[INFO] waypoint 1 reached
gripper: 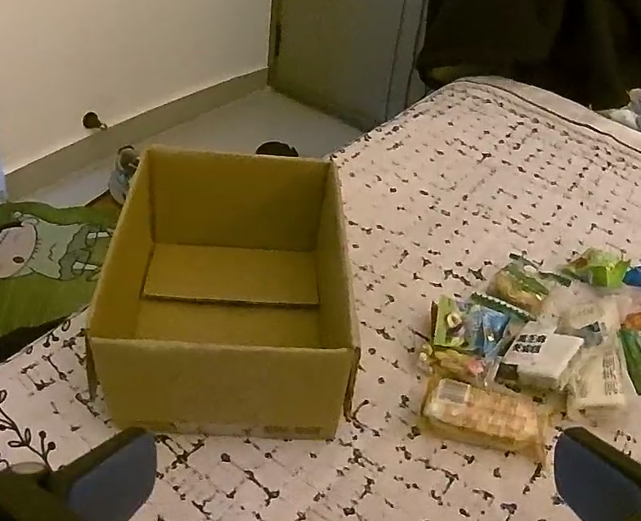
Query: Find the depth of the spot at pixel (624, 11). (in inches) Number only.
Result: 30.1
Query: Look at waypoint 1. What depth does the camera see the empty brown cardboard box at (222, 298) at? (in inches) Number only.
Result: 18.1
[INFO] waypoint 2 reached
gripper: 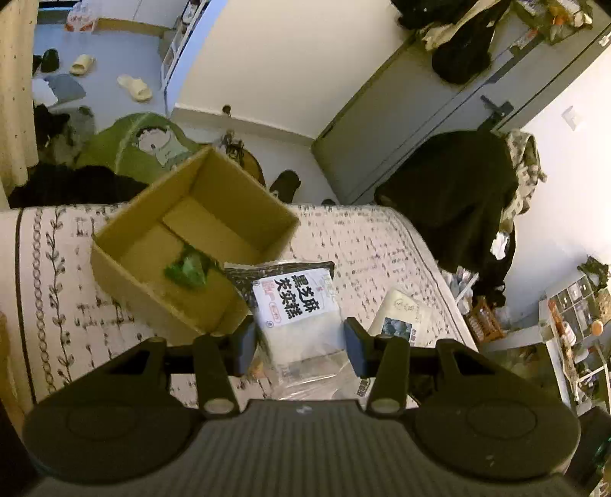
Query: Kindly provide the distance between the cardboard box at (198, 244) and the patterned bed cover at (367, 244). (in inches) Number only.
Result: 13.7
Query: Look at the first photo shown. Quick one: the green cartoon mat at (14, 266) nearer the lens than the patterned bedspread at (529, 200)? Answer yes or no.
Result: No
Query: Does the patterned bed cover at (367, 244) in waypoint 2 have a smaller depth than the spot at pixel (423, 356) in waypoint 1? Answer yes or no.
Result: No
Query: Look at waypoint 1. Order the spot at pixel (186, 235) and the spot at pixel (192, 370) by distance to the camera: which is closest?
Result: spot at pixel (192, 370)
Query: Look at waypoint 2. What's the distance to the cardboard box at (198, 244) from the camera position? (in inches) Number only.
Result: 13.7
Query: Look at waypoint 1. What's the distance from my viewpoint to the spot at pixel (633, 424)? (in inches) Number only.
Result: 15.1
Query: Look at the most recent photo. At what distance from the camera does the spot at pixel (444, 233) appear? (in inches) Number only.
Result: 27.0
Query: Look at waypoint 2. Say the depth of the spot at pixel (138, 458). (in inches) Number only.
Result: 1.5
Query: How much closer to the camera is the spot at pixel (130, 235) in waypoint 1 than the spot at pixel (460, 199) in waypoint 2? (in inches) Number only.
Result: 8.6
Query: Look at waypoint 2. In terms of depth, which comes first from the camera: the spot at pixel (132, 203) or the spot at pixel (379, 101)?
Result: spot at pixel (132, 203)
